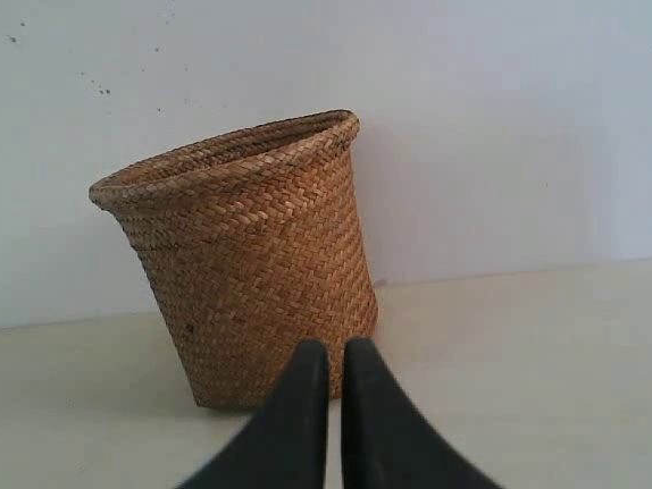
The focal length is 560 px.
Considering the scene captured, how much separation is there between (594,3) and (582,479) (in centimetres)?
40.3

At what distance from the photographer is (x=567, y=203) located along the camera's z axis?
590mm

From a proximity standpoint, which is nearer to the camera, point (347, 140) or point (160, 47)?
point (347, 140)

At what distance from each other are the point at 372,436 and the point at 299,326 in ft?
1.342

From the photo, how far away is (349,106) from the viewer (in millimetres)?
616

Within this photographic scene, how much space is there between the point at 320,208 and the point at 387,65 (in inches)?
8.06

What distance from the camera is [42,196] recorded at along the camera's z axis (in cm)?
81.8

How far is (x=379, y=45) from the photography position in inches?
22.75

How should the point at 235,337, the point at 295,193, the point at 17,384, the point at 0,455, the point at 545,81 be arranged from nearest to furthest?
the point at 295,193 < the point at 235,337 < the point at 545,81 < the point at 0,455 < the point at 17,384

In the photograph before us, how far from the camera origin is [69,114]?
2.425 ft

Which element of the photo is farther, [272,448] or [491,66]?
[491,66]

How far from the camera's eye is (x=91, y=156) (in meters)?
0.757

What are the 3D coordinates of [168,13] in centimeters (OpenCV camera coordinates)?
(-17.8, -26.3, 63.5)

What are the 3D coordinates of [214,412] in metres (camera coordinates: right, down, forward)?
(-0.110, 0.166, 0.563)

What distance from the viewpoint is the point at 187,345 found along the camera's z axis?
51.7cm

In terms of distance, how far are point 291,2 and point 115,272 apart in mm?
477

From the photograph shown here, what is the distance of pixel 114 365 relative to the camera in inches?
28.61

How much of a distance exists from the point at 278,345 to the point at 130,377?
0.931 feet

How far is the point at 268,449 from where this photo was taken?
0.076 metres

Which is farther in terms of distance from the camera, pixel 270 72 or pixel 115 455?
pixel 270 72

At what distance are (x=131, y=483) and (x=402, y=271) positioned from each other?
36.8cm

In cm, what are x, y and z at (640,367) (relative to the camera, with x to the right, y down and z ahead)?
(25.0, 9.8, 44.8)

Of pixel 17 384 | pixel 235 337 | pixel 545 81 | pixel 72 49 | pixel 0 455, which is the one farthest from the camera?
pixel 17 384
